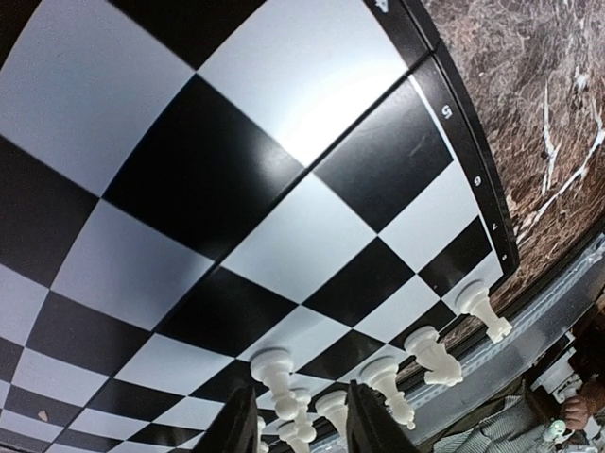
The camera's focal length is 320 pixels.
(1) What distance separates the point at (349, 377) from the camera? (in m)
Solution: Around 0.146 m.
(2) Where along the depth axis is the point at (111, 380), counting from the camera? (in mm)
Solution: The camera is 93 mm from the point at (111, 380).
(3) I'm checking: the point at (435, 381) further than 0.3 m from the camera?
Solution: No.
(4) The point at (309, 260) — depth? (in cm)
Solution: I'd say 8.8 cm.
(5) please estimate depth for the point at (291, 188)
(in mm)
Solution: Its depth is about 73 mm.
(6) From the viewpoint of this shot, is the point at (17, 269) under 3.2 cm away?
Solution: No.
